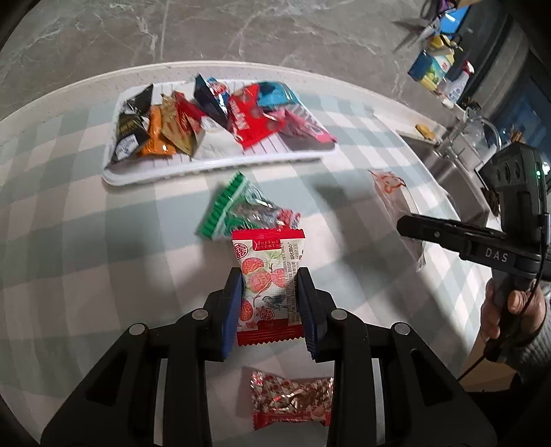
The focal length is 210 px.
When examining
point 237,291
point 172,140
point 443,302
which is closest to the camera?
point 237,291

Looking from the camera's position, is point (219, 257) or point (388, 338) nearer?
point (388, 338)

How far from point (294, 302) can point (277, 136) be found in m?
0.23

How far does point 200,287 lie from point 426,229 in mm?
190

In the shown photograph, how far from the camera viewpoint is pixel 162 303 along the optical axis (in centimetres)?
13.6

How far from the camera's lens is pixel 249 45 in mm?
256

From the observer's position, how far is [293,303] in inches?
4.36

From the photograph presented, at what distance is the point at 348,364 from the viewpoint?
5.1 centimetres

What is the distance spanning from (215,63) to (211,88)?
13.0 cm

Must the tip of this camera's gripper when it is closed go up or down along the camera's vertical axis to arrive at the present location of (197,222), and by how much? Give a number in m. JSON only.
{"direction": "up", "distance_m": 0.033}

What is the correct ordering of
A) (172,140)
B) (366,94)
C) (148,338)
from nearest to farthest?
(148,338) → (172,140) → (366,94)

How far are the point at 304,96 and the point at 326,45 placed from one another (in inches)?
4.76

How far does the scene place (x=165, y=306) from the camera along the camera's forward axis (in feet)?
0.44

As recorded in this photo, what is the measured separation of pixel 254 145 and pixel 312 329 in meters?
0.22

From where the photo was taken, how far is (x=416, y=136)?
57.8 centimetres

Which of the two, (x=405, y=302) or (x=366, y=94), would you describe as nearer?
(x=405, y=302)

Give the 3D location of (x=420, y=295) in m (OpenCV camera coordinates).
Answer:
(0.192, 0.095, 0.207)

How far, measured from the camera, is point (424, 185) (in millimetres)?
355

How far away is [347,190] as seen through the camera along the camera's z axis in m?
0.26

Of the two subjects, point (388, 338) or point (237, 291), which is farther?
point (237, 291)

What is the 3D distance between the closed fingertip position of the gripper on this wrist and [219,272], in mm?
51

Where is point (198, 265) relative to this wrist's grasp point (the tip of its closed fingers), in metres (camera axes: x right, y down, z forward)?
(-0.056, 0.000, 0.030)

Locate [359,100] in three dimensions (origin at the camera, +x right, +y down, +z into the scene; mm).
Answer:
(223, -300, 435)

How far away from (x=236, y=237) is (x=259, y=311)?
45mm

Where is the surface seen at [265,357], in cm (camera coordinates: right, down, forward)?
(-0.3, 10.2, 13.7)

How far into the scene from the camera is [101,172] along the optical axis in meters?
0.17

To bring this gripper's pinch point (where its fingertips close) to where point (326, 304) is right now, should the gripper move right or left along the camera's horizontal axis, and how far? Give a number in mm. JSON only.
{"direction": "right", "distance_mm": 25}
